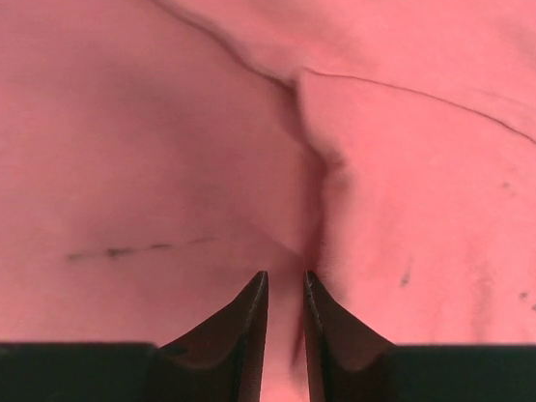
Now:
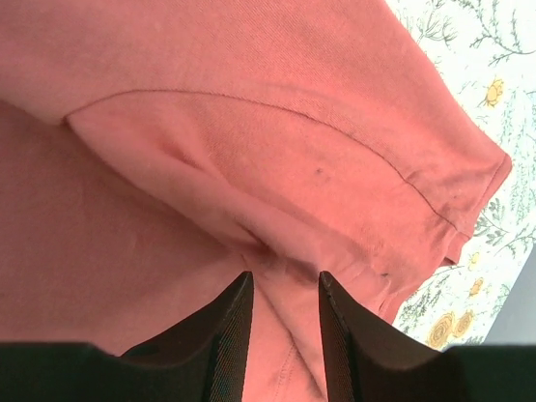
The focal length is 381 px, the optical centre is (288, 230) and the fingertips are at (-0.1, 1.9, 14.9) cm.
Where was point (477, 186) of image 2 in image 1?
out of view
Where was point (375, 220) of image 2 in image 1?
out of view
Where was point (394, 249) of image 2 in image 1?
out of view
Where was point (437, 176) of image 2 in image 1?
out of view
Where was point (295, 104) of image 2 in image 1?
[494, 111]
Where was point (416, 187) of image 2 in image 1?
out of view
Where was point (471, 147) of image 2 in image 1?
out of view
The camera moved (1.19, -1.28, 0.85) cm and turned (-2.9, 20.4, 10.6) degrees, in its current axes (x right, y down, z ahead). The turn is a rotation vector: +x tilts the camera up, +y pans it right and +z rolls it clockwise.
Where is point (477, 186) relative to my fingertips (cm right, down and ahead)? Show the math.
Match in image 1: out of view, so can't triangulate
Depth by eye ≈ 23.4 cm
Right of the camera ≈ 11.8 cm
Down from the camera ≈ -2.8 cm
Offset = (right, down, depth) − fingertips = (11.8, -2.8, 23.4) − (-0.1, 1.9, 14.9) = (11.9, -4.7, 8.5) cm
Between the fingers? no
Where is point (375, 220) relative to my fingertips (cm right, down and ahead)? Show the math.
Match in image 1: out of view, so can't triangulate
Depth by eye ≈ 20.7 cm
Right of the camera = (x − centre x) × depth ÷ focal length = (375 − 288) × 20.7 ÷ 381 = 4.7 cm
Down from the camera = (y − centre y) × depth ÷ focal length = (220 − 230) × 20.7 ÷ 381 = -0.5 cm
Offset = (right, down, depth) − fingertips = (4.7, -0.5, 20.7) − (-0.1, 1.9, 14.9) = (4.8, -2.4, 5.8) cm
Between the fingers? no
